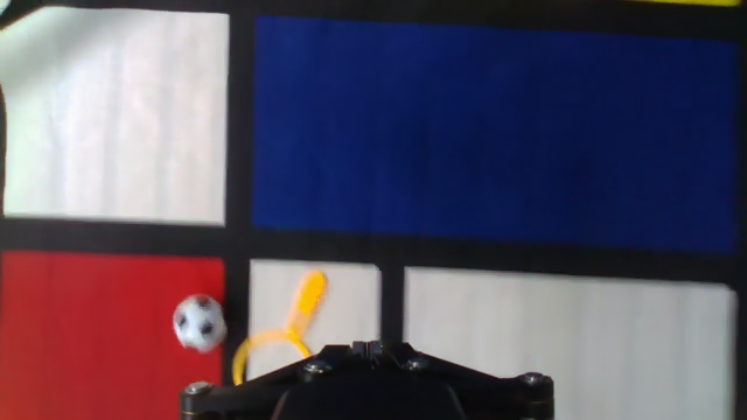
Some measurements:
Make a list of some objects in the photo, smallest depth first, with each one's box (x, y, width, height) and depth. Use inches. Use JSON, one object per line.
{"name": "small soccer ball", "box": [173, 295, 53, 59], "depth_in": 13.6}
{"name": "yellow plastic ring wand", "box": [232, 272, 95, 113], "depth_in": 14.6}

